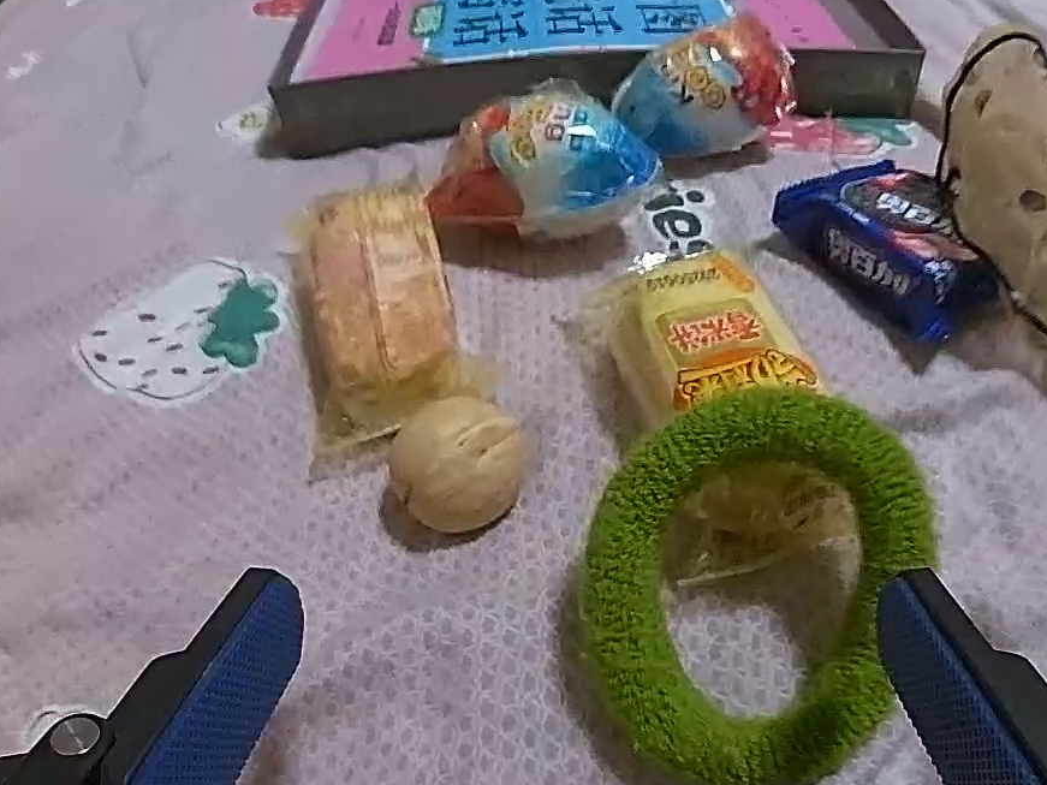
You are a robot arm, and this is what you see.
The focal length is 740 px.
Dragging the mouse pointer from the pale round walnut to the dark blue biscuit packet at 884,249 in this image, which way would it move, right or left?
Right

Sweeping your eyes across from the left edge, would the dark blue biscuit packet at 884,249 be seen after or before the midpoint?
After

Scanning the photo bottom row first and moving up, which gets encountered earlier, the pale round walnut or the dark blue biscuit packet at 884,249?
The pale round walnut

